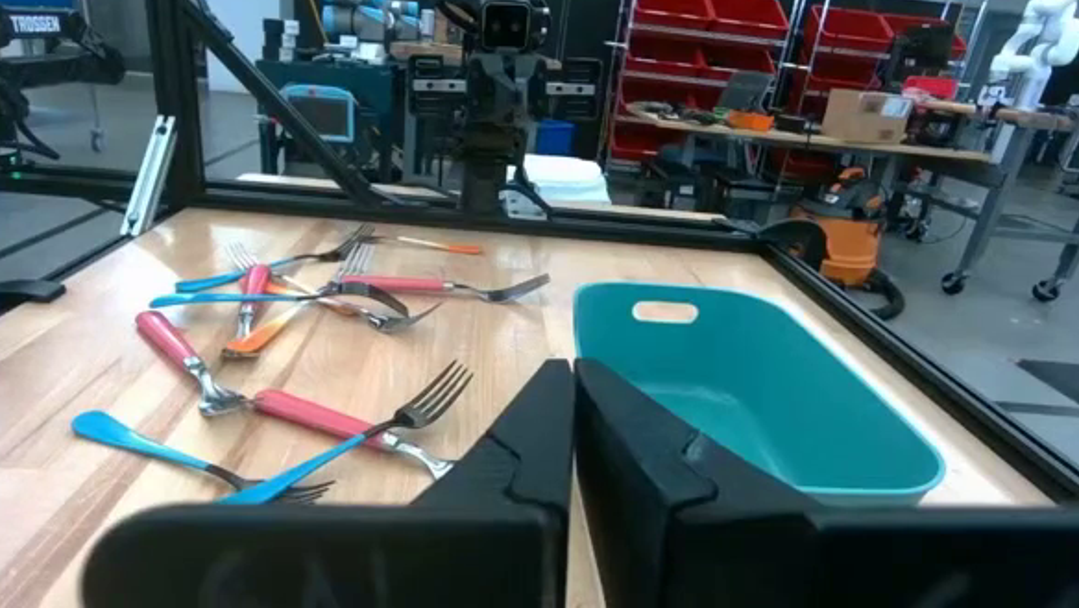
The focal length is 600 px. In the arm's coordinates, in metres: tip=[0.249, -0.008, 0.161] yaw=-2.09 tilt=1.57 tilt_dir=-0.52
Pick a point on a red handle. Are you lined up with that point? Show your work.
Red handle: pixel (276, 403)
Going straight down, the gripper lands: below the picture
Gap right in the picture ≈ -0.142 m
Gap up in the picture ≈ 0.218 m
Picture right, in the arm's axes = (cos(yaw), sin(yaw)) = (cos(-2.09), sin(-2.09)) = (-0.496, -0.868)
Picture up, in the arm's axes = (-sin(yaw), cos(yaw)) = (0.868, -0.496)
Move = gap right × picture right + gap up × picture up = -0.142 × (-0.496, -0.868) + 0.218 × (0.868, -0.496) = (0.260, 0.015) m
Target = tip + move = (0.249, -0.008) + (0.260, 0.015) = (0.509, 0.007) m
Length of the move = √(0.260² + 0.015²) = 0.260 m
Lined up (within 0.02 m)? 0.260 ≥ 0.02, so no
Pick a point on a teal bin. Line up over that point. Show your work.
Teal bin: pixel (732, 366)
Going straight down, the gripper lands: below the picture
Gap right in the picture ≈ 0.154 m
Gap up in the picture ≈ 0.269 m
Picture right, in the arm's axes = (cos(yaw), sin(yaw)) = (cos(-2.09), sin(-2.09)) = (-0.496, -0.868)
Picture up, in the arm's axes = (-sin(yaw), cos(yaw)) = (0.868, -0.496)
Move = gap right × picture right + gap up × picture up = 0.154 × (-0.496, -0.868) + 0.269 × (0.868, -0.496) = (0.157, -0.267) m
Target = tip + move = (0.249, -0.008) + (0.157, -0.267) = (0.406, -0.275) m
Length of the move = √(0.157² + (-0.267)²) = 0.310 m
Lined up before the move (within 0.02 m)? 0.310 ≥ 0.02, so no
